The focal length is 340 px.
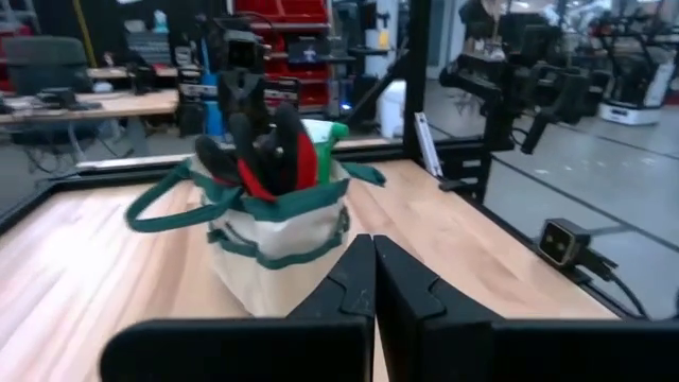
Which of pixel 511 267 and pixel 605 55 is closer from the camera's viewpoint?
pixel 511 267

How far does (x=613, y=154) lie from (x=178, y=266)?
4359 mm

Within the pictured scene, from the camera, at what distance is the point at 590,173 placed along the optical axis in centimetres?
303.9

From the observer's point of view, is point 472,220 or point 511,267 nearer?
point 511,267

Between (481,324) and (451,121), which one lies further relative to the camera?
(451,121)

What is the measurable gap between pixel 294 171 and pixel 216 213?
7.2 centimetres

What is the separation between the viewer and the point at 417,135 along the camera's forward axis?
0.779 m

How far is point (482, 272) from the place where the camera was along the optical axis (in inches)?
16.50

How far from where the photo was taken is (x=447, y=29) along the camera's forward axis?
5.625 meters

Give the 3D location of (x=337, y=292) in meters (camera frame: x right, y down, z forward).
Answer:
(-0.001, 0.020, 0.069)

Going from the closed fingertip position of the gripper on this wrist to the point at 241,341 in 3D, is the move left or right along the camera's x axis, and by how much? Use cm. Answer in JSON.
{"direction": "left", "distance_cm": 2.1}

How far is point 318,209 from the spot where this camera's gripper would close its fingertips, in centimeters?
17.0

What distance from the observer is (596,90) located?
678 mm

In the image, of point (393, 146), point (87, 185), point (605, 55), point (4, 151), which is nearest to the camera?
point (87, 185)

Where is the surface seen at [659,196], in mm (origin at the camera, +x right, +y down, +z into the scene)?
(2421, 20, 2594)

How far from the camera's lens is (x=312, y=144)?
28.4 cm

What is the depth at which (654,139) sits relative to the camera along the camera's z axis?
155.88 inches

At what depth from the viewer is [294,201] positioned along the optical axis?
0.879 feet

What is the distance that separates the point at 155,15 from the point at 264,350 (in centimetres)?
533.1

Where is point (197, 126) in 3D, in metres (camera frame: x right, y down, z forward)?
(-0.884, -0.412, 2.094)

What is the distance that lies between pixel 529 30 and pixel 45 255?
0.926 metres

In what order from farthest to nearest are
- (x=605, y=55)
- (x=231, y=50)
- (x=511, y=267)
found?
(x=605, y=55)
(x=231, y=50)
(x=511, y=267)

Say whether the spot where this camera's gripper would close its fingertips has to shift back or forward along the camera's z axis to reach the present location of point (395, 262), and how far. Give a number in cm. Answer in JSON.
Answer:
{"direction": "back", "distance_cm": 2.6}

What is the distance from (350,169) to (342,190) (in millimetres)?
41

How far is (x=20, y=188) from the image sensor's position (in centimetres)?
270.6

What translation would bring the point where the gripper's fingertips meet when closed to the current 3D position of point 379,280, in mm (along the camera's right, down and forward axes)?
(-1, 2, -25)

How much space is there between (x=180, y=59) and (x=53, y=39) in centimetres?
189.8
